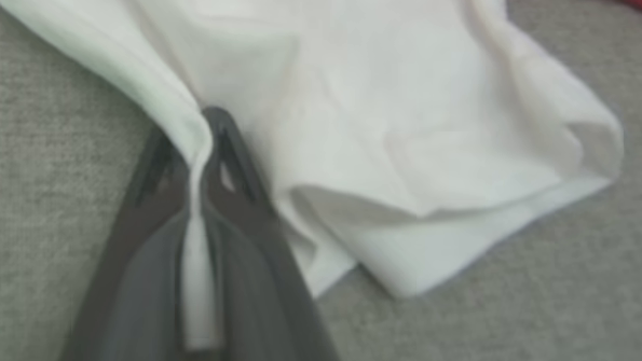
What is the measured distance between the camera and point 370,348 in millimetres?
92

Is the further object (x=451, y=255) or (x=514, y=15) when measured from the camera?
(x=514, y=15)

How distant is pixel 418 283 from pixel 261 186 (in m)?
0.03

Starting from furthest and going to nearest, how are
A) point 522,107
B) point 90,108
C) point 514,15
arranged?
point 514,15
point 522,107
point 90,108

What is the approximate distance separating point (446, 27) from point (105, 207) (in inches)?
2.95

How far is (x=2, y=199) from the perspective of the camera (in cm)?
7.5

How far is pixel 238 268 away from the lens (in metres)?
0.07

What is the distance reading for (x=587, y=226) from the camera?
0.393 feet

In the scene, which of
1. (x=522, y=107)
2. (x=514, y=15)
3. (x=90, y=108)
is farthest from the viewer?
(x=514, y=15)

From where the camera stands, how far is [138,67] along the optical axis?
0.286 feet

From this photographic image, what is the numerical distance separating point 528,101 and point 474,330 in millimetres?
42

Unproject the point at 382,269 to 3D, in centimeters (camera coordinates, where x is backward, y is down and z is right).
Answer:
(-9.4, 1.4, 1.0)

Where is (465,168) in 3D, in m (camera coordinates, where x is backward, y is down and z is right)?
(-0.100, -0.002, 0.025)

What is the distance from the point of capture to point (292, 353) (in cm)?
6.5

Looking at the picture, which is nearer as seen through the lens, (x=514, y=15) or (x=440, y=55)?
(x=440, y=55)

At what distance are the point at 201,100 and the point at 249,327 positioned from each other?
0.04m

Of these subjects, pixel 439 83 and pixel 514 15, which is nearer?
pixel 439 83

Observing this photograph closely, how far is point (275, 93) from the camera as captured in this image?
9.4cm

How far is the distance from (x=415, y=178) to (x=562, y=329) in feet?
0.13

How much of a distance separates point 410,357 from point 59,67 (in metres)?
0.08

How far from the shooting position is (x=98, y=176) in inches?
3.26

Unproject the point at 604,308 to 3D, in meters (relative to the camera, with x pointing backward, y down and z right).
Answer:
(-0.114, 0.023, 0.051)

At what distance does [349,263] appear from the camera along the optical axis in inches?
3.69
